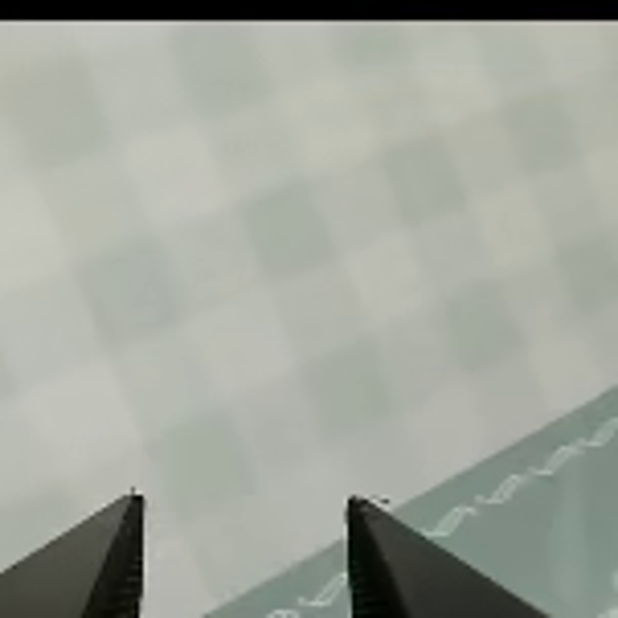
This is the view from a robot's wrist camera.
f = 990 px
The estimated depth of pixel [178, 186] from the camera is 16.3 inches.
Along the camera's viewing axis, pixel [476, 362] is 18.6 inches out.
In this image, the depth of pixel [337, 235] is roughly 17.6 inches.
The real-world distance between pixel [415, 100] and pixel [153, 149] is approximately 5.2 inches.
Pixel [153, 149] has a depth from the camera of 16.2 inches.
